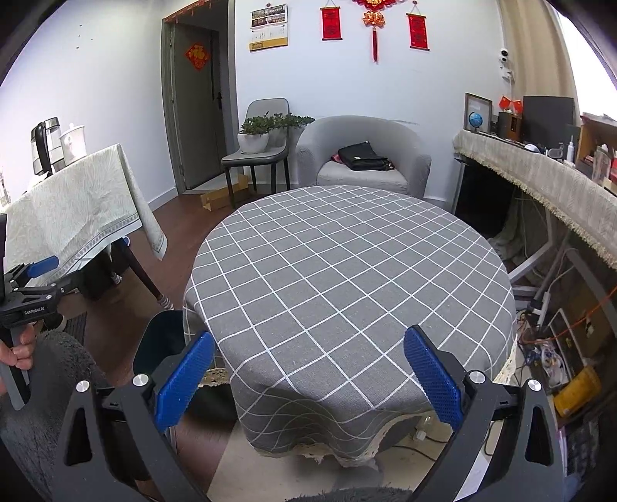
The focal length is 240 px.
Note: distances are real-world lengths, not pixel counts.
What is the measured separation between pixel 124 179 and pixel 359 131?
4.691 ft

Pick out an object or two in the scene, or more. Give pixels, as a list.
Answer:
- fringed counter [540,181]

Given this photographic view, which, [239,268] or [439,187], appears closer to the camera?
[239,268]

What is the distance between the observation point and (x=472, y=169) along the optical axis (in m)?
1.188

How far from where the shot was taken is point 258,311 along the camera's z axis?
23.7cm

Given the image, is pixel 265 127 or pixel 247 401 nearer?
pixel 247 401

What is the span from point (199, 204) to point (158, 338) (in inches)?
66.15

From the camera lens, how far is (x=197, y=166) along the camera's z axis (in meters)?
2.367

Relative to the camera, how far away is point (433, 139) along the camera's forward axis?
4.573 ft

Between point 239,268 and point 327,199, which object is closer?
point 239,268

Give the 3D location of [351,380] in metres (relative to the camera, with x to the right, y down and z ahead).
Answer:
(0.034, 0.097, 0.171)

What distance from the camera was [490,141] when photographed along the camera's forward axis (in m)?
0.890

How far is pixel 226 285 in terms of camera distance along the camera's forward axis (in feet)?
0.887

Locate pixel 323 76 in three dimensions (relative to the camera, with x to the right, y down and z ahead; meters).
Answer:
(0.108, -1.327, 1.327)

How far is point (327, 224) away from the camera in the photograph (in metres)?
0.387

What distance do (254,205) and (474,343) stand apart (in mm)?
436

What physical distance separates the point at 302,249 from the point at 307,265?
38 millimetres

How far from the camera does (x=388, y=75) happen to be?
1.209m
